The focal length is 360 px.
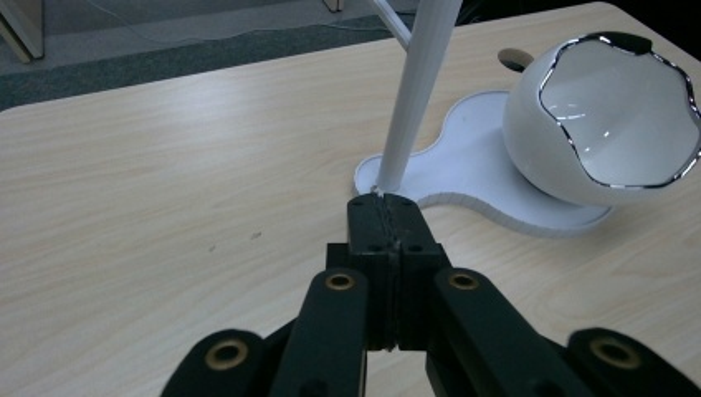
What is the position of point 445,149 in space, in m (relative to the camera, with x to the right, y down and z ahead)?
(0.085, -0.044, 0.321)

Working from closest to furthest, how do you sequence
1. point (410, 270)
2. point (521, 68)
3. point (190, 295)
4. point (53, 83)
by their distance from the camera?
point (410, 270) < point (190, 295) < point (521, 68) < point (53, 83)

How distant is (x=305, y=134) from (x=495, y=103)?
0.197m

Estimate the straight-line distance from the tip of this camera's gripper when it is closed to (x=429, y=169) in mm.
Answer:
204

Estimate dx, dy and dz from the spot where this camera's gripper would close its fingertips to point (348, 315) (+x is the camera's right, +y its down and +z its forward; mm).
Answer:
(-10, 13, -51)

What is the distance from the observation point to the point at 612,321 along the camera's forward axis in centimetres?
26.8

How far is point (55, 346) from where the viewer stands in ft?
0.719

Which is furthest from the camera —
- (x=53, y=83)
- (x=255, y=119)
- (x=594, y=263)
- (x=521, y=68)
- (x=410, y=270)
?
(x=53, y=83)

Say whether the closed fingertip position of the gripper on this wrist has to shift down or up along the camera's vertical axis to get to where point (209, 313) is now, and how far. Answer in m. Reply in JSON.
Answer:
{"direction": "down", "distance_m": 0.069}

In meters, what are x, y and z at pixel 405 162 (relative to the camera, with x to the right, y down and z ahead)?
(0.042, -0.027, 0.271)

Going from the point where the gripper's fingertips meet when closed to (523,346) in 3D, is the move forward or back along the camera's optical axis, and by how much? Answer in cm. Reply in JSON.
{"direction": "back", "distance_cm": 5.9}

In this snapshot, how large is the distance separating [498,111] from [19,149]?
1.415ft

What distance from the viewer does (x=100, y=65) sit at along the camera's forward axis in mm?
1287

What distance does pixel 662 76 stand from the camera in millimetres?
279

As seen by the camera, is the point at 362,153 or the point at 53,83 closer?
the point at 362,153

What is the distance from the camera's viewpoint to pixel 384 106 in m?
0.371

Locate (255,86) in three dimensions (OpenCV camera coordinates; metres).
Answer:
(-0.098, -0.115, 0.367)

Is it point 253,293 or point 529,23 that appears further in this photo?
point 529,23

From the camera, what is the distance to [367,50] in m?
0.422

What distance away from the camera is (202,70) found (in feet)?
4.377

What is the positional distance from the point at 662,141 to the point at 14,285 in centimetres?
48.4

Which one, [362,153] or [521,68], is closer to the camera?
[362,153]

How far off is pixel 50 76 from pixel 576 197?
62.89 inches

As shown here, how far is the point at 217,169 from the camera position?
305mm

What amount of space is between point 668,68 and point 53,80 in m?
1.611

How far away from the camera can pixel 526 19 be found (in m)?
0.507
